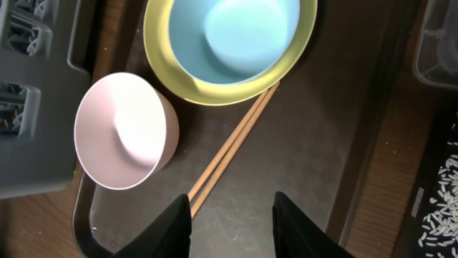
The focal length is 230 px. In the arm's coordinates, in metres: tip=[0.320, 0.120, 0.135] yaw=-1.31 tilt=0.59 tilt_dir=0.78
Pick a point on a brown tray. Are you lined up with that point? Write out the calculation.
Brown tray: pixel (303, 156)
Going straight down, the gripper lands at: (273, 174)
Offset right in the picture ~ 0.029 m
Offset up in the picture ~ 0.018 m
Picture right, in the arm's axes = (cos(yaw), sin(yaw)) = (cos(-1.31), sin(-1.31)) = (0.258, -0.966)
Picture up, in the arm's axes = (-sin(yaw), cos(yaw)) = (0.966, 0.258)
Move = offset right * picture right + offset up * picture up = 0.029 * (0.258, -0.966) + 0.018 * (0.966, 0.258) = (0.025, -0.023) m
Target = tip + move = (0.320, 0.120) + (0.025, -0.023) = (0.345, 0.097) m
Distance to move = sqrt(0.025**2 + (-0.023)**2) = 0.034 m
Lined up (within 0.02 m)? 0.034 >= 0.02, so no
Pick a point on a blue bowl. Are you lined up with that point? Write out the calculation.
Blue bowl: pixel (231, 35)
Going straight down, the gripper lands at: (273, 174)
Offset right in the picture ~ -0.041 m
Offset up in the picture ~ 0.144 m
Picture right, in the arm's axes = (cos(yaw), sin(yaw)) = (cos(-1.31), sin(-1.31)) = (0.258, -0.966)
Picture up, in the arm's axes = (-sin(yaw), cos(yaw)) = (0.966, 0.258)
Move = offset right * picture right + offset up * picture up = -0.041 * (0.258, -0.966) + 0.144 * (0.966, 0.258) = (0.129, 0.077) m
Target = tip + move = (0.320, 0.120) + (0.129, 0.077) = (0.449, 0.197) m
Distance to move = sqrt(0.129**2 + 0.077**2) = 0.150 m
Lined up (within 0.02 m)? 0.150 >= 0.02, so no
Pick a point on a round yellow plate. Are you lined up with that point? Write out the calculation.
Round yellow plate: pixel (204, 93)
Going straight down, the gripper lands at: (273, 174)
Offset right in the picture ~ -0.071 m
Offset up in the picture ~ 0.083 m
Picture right, in the arm's axes = (cos(yaw), sin(yaw)) = (cos(-1.31), sin(-1.31)) = (0.258, -0.966)
Picture up, in the arm's axes = (-sin(yaw), cos(yaw)) = (0.966, 0.258)
Move = offset right * picture right + offset up * picture up = -0.071 * (0.258, -0.966) + 0.083 * (0.966, 0.258) = (0.062, 0.090) m
Target = tip + move = (0.320, 0.120) + (0.062, 0.090) = (0.382, 0.210) m
Distance to move = sqrt(0.062**2 + 0.090**2) = 0.109 m
Lined up (within 0.02 m)? 0.109 >= 0.02, so no
